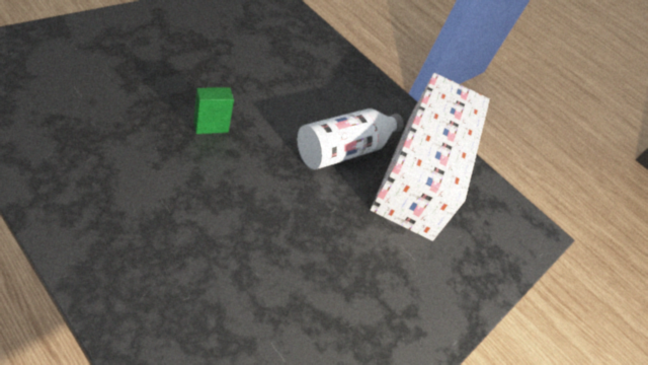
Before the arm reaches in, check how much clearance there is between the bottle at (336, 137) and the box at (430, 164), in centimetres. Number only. 0.7
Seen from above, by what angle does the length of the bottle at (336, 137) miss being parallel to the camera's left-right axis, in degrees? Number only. 33
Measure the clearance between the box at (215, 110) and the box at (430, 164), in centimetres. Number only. 25.2
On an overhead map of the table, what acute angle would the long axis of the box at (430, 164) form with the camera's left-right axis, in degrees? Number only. 68
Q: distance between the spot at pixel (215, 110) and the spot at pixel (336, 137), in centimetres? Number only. 18.4
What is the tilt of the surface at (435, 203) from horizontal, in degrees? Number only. 90
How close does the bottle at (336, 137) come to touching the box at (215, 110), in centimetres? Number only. 10.5
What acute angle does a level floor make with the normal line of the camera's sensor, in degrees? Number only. 48
